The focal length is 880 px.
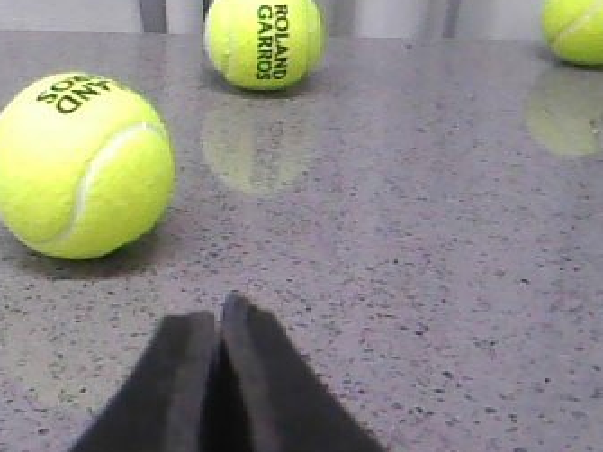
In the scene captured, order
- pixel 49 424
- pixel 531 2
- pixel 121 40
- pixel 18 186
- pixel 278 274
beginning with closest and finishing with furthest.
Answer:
pixel 49 424
pixel 18 186
pixel 278 274
pixel 121 40
pixel 531 2

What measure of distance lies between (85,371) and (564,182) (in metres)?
0.25

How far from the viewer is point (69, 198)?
0.935 feet

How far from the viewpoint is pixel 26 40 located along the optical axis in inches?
23.39

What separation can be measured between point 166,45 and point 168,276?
320mm

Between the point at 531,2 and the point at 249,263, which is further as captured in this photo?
the point at 531,2

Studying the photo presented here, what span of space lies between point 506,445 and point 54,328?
0.458ft

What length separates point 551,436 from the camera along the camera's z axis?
255mm

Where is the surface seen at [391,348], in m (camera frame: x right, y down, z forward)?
(0.028, 0.038, 0.286)

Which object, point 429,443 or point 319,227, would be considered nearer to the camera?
point 429,443

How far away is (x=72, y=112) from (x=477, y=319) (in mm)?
152

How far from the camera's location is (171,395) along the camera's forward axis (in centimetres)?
9.4

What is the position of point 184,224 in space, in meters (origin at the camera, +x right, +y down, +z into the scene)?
(-0.047, -0.001, 0.355)

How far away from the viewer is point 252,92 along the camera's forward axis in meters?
0.52

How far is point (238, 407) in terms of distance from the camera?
98mm

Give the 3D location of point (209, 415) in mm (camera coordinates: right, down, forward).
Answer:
(-10, 21, 100)

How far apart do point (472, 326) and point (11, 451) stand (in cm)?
15.2

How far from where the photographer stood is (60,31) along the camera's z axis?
61.8 centimetres

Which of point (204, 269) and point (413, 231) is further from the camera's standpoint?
point (413, 231)

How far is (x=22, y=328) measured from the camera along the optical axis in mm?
280

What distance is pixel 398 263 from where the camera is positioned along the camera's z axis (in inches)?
13.23

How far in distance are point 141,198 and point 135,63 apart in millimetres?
274

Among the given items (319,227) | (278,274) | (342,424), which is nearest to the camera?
(342,424)
